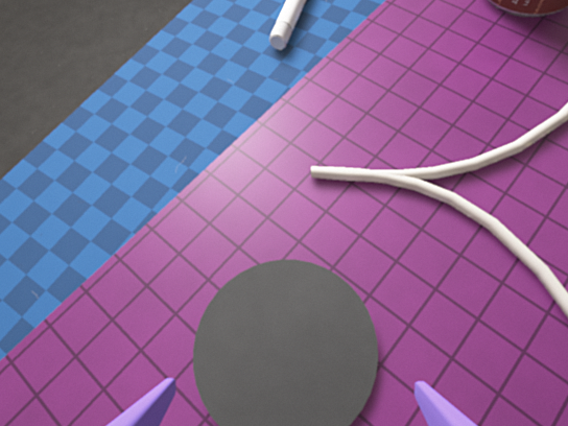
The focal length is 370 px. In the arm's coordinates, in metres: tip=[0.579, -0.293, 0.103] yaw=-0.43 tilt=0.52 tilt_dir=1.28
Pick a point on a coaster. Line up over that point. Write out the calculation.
Coaster: at (285, 356)
Where the gripper would land: (302, 390)
Gap right in the image ≈ -0.008 m
Gap up in the image ≈ 0.014 m
Image right, in the arm's axes = (cos(yaw), sin(yaw)) = (cos(-0.43), sin(-0.43)) = (0.909, -0.417)
Image up, in the arm's axes = (-sin(yaw), cos(yaw)) = (0.417, 0.909)
Move = gap right × image right + gap up × image up = -0.008 × (0.909, -0.417) + 0.014 × (0.417, 0.909) = (-0.001, 0.016) m
New position = tip + move = (0.579, -0.293) + (-0.001, 0.016) = (0.578, -0.277) m
Distance to move = √((-0.001)² + 0.016²) = 0.016 m
Lined up before the move (within 0.02 m)? 0.016 < 0.02, so yes
